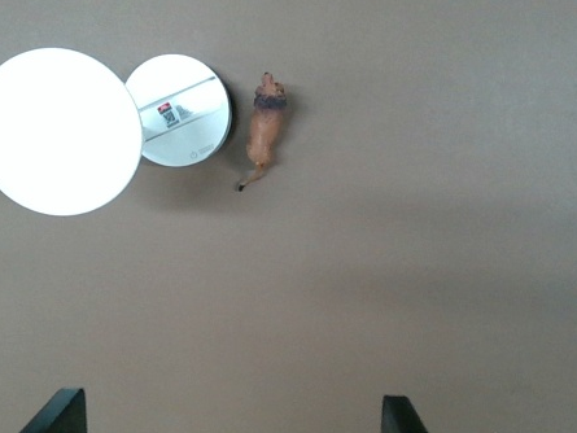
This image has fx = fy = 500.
[request] what is distance of the spot at (23,143) to the camera
In centimeters, please.
[reply] 35.0 centimetres.
[request] What's the camera's distance to the spot at (266,126) in centimeters?
[reply] 51.8 centimetres.
[request] From where the camera stands, is the spot at (464,407) or the lion near (265,131) closer?
[reply] The lion near (265,131).
[request] What's the depth to the spot at (287,108) in centimeters?
[reply] 57.1 centimetres.
